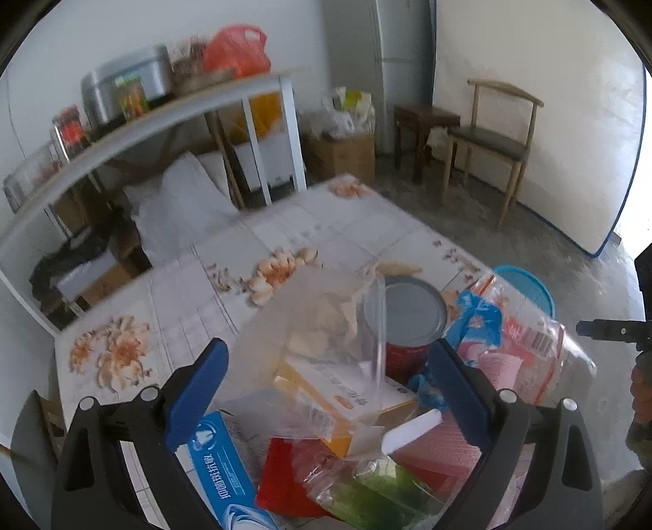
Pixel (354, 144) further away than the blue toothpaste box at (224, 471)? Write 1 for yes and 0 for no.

1

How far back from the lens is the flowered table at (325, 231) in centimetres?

39.6 cm

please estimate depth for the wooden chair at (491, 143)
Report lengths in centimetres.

89.0 cm

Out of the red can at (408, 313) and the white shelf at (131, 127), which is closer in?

the red can

